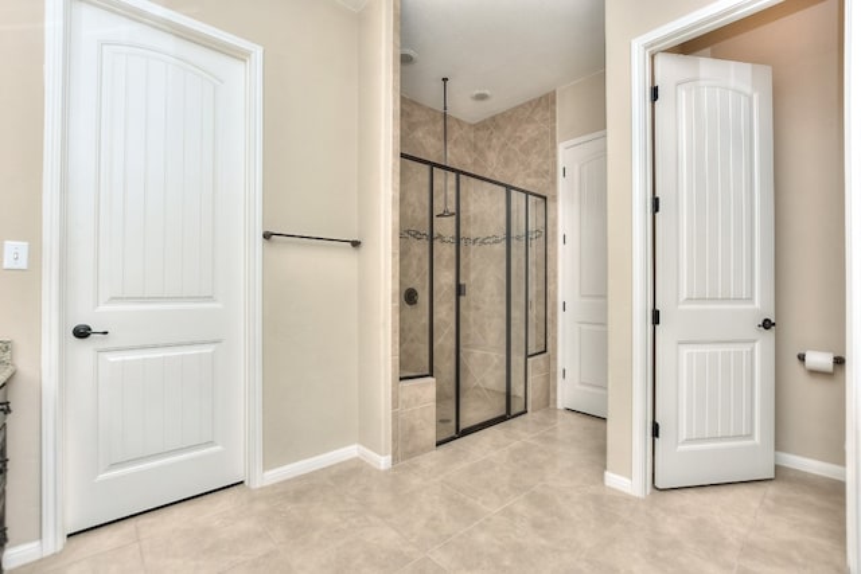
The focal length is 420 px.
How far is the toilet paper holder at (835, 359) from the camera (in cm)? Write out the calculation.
Endpoints: (796, 357), (845, 360)
Real size: about 26.9 cm
Apparent size = sqrt((845 - 796)^2 + (360 - 357)^2) = 49 px
Distance from the camera = focal length * real size / apparent size = 420 * 26.9 / 49 = 230.6 cm
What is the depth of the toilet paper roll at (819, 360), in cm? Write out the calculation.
Endpoints: (804, 362), (834, 362)
Real size: about 17.0 cm
Apparent size = 834 - 804 = 30 px
Distance from the camera = focal length * real size / apparent size = 420 * 17.0 / 30 = 238.0 cm
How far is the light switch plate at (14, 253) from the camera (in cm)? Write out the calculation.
Endpoints: (16, 240), (16, 270)
Real size: about 11.4 cm
Apparent size = 270 - 240 = 30 px
Distance from the camera = focal length * real size / apparent size = 420 * 11.4 / 30 = 159.6 cm
